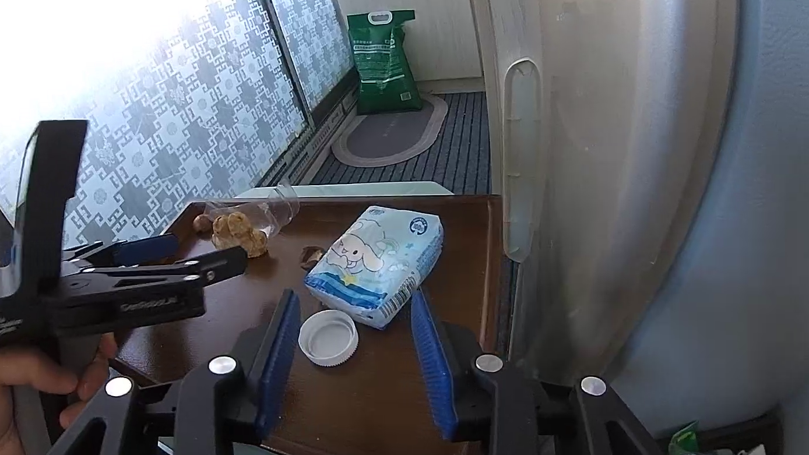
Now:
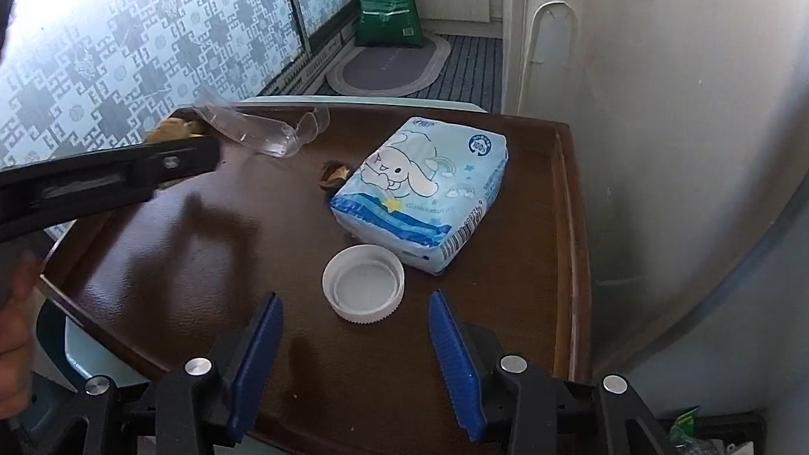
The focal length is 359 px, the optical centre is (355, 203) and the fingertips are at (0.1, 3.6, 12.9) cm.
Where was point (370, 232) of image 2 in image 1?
[332, 300]
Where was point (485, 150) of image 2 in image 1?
[422, 230]
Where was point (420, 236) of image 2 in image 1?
[366, 302]
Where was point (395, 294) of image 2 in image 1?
[351, 344]
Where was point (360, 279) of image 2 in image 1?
[327, 334]
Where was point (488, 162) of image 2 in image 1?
[424, 239]
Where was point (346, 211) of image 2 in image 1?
[314, 286]
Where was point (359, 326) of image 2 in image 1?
[326, 368]
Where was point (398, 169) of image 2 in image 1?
[356, 251]
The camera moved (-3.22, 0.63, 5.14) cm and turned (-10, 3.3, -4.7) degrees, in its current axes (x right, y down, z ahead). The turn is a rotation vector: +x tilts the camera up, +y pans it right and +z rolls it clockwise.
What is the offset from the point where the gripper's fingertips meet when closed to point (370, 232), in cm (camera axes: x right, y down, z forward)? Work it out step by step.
Same point in image 1: (332, 300)
Lens distortion: small
Corrected for the turn = (332, 300) rotated by (10, -3.3, 4.7) degrees = (307, 233)
Disparity in x = 307 − 370 = -63 px
Pixels from centre = 307 − 355 = -48 px
Depth = (focal length × move right − pixels from centre × move ahead) ÷ disparity = (359 × (-3.22) − (-48) × 5.14) ÷ (-63) = (-1155.98 − (-246.72)) ÷ (-63) = -909.26 ÷ (-63) = 14.4 cm
Right of the camera = (x − centre x) × depth ÷ focal length = (370 − 355) × 14.4 ÷ 359 = 0.6 cm
Down from the camera = (y − centre y) × depth ÷ focal length = (232 − 203) × 14.4 ÷ 359 = 1.2 cm
From the fingertips = (right, down, depth) − fingertips = (0.6, 1.2, 14.4) − (0.1, 3.6, 12.9) = (0.5, -2.4, 1.5) cm
Between the fingers? no
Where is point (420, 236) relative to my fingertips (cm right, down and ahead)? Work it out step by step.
Same point in image 1: (366, 302)
Lens distortion: small
Corrected for the turn = (366, 302) rotated by (10, -3.3, 4.7) degrees = (340, 237)
Disparity in x = 340 − 420 = -80 px
Pixels from centre = 340 − 355 = -15 px
Depth = (focal length × move right − pixels from centre × move ahead) ÷ disparity = (359 × (-3.22) − (-15) × 5.14) ÷ (-80) = (-1155.98 − (-77.1)) ÷ (-80) = -1078.88 ÷ (-80) = 13.5 cm
Right of the camera = (x − centre x) × depth ÷ focal length = (420 − 355) × 13.5 ÷ 359 = 2.4 cm
Down from the camera = (y − centre y) × depth ÷ focal length = (236 − 203) × 13.5 ÷ 359 = 1.2 cm
From the fingertips = (right, down, depth) − fingertips = (2.4, 1.2, 13.5) − (0.1, 3.6, 12.9) = (2.3, -2.4, 0.6) cm
Between the fingers? no
